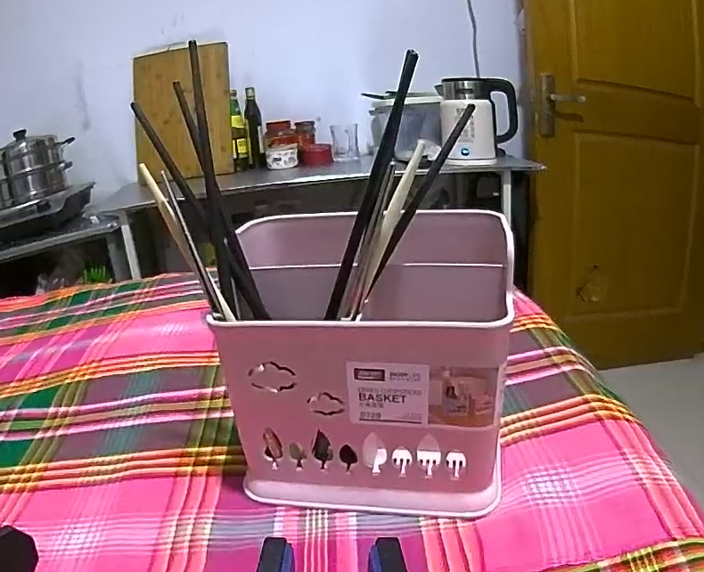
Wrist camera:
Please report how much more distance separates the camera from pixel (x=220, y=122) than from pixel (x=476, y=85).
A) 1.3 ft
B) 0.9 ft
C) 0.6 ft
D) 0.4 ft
B
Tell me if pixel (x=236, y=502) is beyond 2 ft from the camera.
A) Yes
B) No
B
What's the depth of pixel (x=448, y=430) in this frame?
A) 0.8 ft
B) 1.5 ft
A
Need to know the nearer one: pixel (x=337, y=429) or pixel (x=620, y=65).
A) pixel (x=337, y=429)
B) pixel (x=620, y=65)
A
